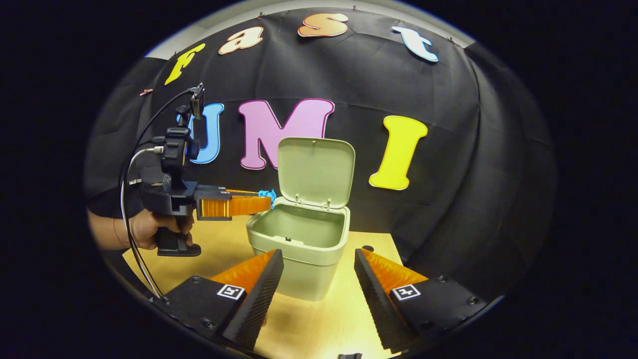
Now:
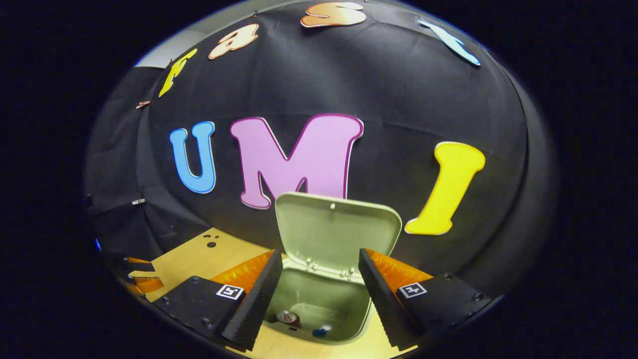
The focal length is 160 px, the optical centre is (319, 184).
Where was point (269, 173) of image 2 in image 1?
[267, 139]
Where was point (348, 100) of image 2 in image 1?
[325, 89]
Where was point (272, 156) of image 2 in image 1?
[271, 126]
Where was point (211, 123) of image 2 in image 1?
[221, 104]
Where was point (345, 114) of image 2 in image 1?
[323, 98]
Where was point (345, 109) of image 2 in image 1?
[323, 95]
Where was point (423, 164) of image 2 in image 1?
[377, 130]
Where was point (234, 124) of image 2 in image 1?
[241, 104]
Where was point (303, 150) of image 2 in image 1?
[293, 122]
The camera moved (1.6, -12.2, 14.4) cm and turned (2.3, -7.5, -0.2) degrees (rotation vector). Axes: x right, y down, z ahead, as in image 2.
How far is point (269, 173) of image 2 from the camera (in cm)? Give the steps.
Match in image 1: (267, 139)
Lens distortion: too large to triangulate
Estimated depth ≈ 40.0 cm
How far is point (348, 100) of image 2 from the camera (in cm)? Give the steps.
Match in image 1: (325, 89)
Lens distortion: too large to triangulate
Estimated depth ≈ 28.5 cm
